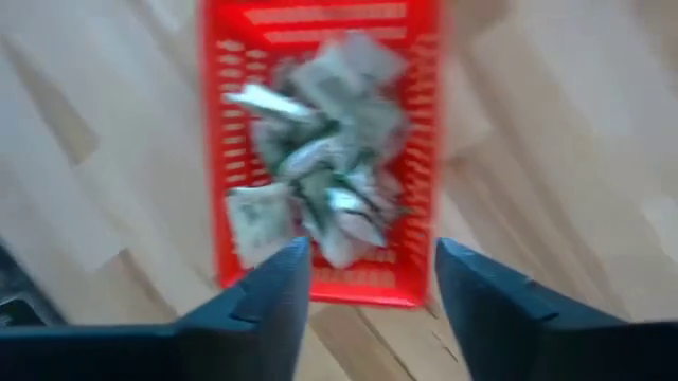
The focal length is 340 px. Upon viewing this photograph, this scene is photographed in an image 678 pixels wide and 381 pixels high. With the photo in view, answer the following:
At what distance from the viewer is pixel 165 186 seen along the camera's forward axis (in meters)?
0.249

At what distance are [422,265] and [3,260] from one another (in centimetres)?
33.6

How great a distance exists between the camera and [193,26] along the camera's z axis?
0.222 meters

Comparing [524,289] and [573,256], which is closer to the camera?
[524,289]

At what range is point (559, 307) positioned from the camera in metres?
0.063

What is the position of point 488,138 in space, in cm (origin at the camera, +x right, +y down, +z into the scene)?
(8.7, -3.3, 20.7)

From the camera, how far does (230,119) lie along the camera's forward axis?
185 mm

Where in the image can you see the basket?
[317,277]

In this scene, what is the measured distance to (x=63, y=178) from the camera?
0.262 m

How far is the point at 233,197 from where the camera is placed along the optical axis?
0.614 feet

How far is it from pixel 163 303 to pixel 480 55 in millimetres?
286

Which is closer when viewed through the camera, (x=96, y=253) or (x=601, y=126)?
(x=601, y=126)

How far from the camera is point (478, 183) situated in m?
0.213

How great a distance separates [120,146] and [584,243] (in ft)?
1.045

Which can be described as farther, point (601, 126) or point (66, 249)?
point (66, 249)

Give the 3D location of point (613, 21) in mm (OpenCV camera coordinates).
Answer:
(145, -92, 184)

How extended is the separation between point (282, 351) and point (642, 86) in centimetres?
23.0

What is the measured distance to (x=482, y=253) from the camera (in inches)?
8.71
